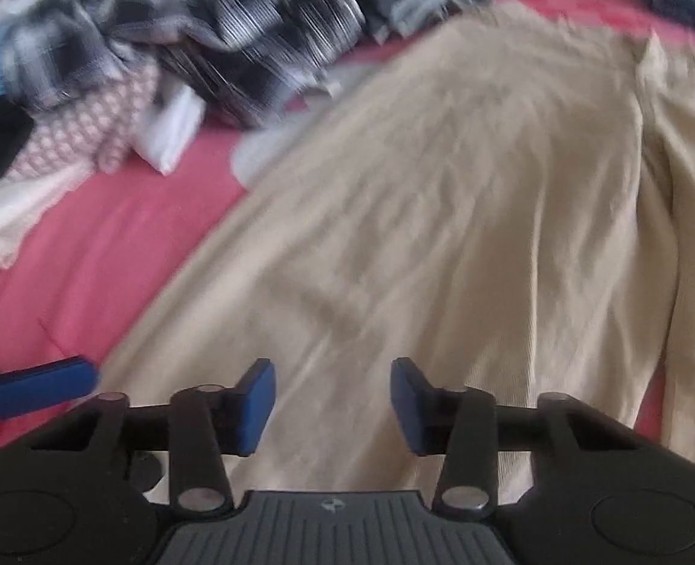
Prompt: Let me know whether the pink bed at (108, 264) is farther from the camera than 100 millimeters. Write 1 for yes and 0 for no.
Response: 1

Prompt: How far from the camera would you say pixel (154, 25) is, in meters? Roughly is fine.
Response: Looking through the camera, pixel (154, 25) is about 0.23 meters away.

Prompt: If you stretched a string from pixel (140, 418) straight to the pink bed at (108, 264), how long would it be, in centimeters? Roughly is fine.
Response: The estimated distance from the pink bed at (108, 264) to pixel (140, 418) is 20 centimeters.

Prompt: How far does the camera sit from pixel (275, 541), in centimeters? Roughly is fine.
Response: The camera sees pixel (275, 541) at a depth of 5 centimeters.

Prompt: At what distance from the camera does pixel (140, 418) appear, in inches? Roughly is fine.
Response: In this image, the depth of pixel (140, 418) is roughly 3 inches.

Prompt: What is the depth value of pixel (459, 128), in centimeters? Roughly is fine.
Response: The estimated depth of pixel (459, 128) from the camera is 28 centimeters.

